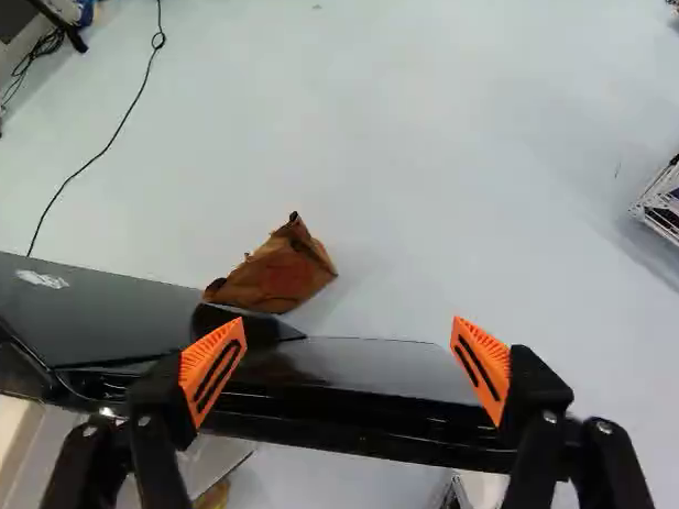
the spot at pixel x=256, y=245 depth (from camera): 47.0 inches
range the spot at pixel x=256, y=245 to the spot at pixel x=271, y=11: 56.6 inches
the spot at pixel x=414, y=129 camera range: 46.4 inches
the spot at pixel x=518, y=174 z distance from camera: 40.4 inches
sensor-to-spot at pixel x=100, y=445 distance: 3.8 inches
